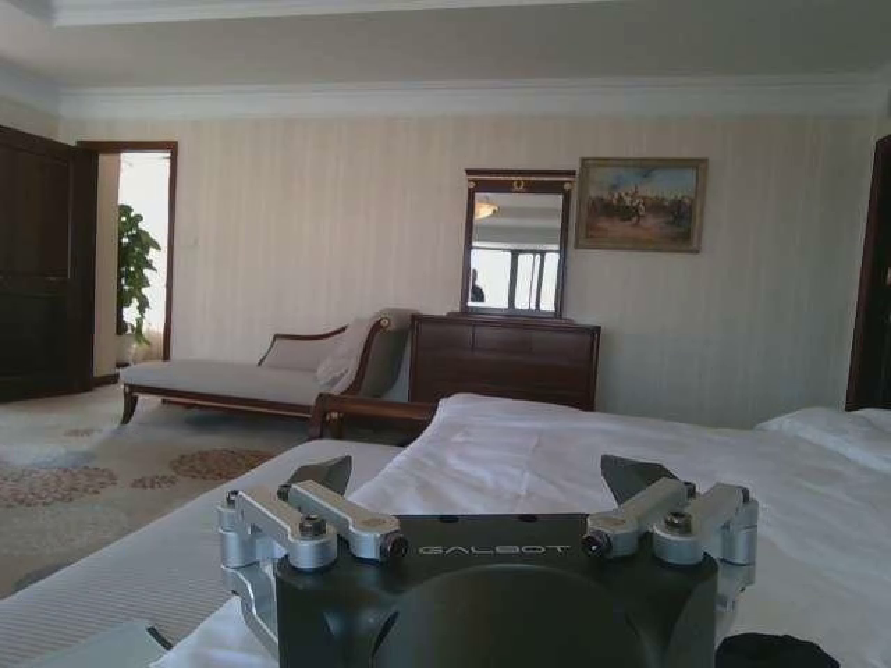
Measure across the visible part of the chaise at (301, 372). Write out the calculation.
True span ≈ 191.1 cm
Edges: (123, 412), (403, 350)
Apparent span = √((403 − 123)² + (412 − 350)²) = 287 px
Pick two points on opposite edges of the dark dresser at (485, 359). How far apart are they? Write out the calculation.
True span ≈ 112.4 cm
Edges: (412, 356), (597, 365)
Apparent span = √((597 − 412)² + (365 − 356)²) = 185 px
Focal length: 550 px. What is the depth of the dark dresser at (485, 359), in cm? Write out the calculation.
Depth = focal length × true span / apparent span = 550 × 112.4 / 185 = 334.2 cm
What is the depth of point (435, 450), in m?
1.25
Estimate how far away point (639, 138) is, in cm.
355.3
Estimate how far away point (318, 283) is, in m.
4.05
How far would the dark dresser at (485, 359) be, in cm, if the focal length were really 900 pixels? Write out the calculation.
Depth = focal length × true span / apparent span = 900 × 112.4 / 185 = 546.8 cm
